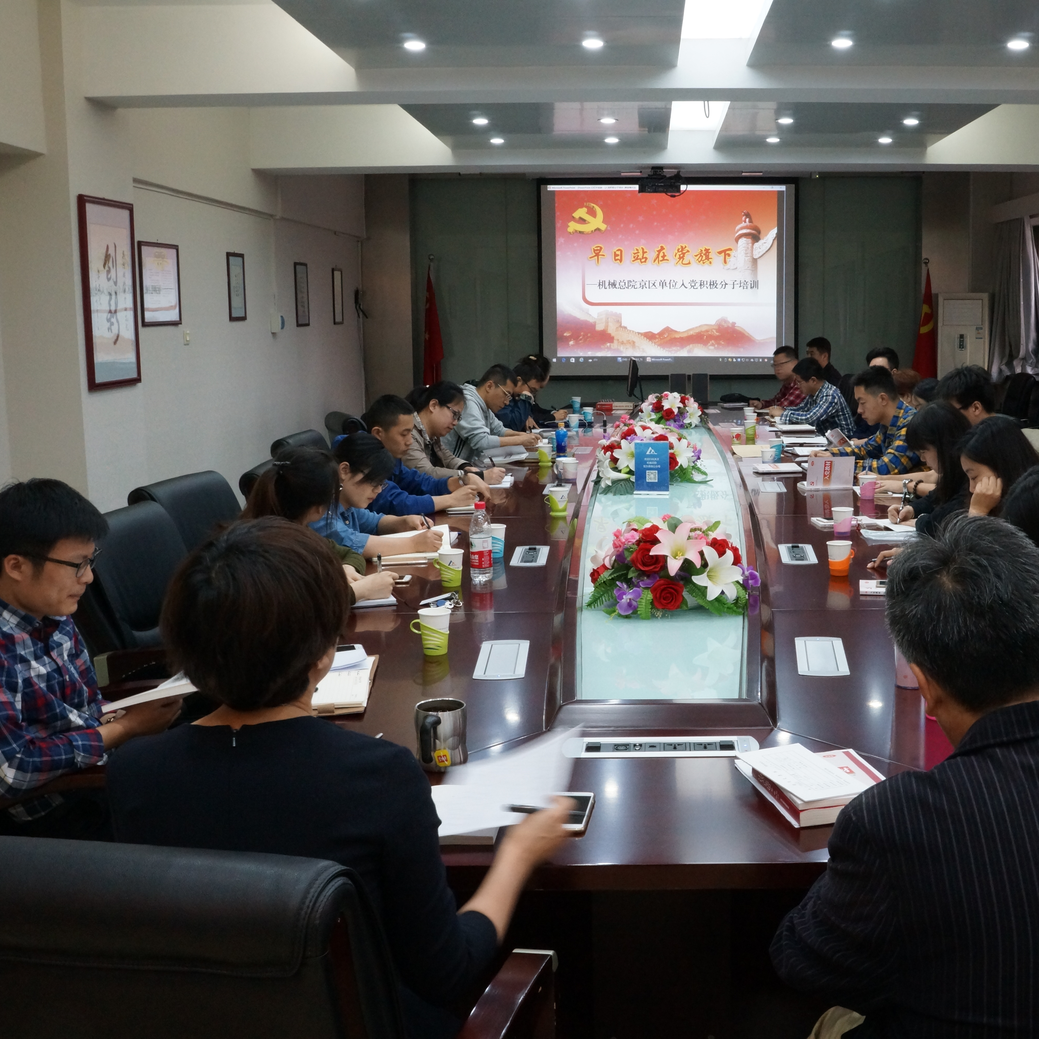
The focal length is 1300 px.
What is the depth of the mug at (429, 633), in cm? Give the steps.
Edges: (431, 605), (431, 656)
Physical span ≈ 11.5 cm
Apparent span = 656 − 605 = 51 px
Distance from the camera = focal length × physical span ÷ apparent span = 1300 × 11.5 ÷ 51 = 293.1 cm
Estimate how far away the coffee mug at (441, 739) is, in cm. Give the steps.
Edges: (441, 698), (441, 771)
Physical span ≈ 12.3 cm
Apparent span = 771 − 698 = 73 px
Distance from the camera = focal length × physical span ÷ apparent span = 1300 × 12.3 ÷ 73 = 219.0 cm
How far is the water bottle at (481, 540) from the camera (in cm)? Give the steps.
Edges: (479, 500), (482, 591)
Physical span ≈ 25.8 cm
Apparent span = √((482 − 479)² + (591 − 500)²) = 91 px
Distance from the camera = focal length × physical span ÷ apparent span = 1300 × 25.8 ÷ 91 = 368.6 cm
